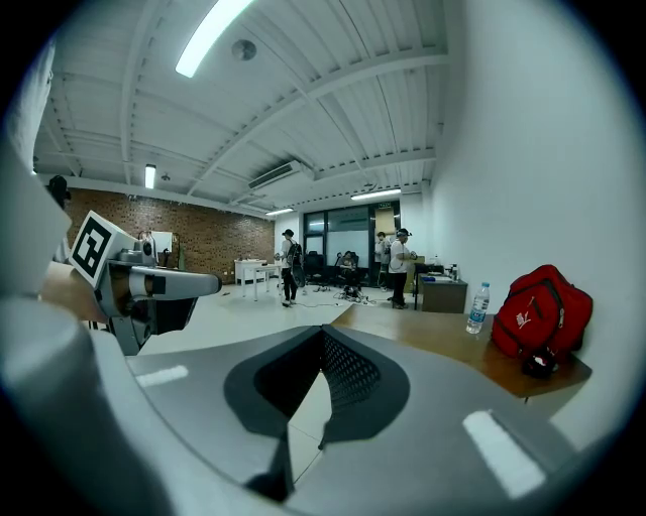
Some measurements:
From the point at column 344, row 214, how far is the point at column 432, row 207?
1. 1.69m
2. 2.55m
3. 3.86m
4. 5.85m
2
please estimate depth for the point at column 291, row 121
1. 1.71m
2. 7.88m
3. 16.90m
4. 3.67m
1
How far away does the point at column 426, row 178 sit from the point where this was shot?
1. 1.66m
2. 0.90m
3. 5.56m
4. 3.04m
4
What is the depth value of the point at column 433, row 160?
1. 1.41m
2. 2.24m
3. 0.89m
2
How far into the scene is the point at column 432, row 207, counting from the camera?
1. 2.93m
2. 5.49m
1
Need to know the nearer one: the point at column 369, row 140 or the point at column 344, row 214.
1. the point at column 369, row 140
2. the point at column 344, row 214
1
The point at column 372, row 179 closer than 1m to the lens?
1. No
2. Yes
1
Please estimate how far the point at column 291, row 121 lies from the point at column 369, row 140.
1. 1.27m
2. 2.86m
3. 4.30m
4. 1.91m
1
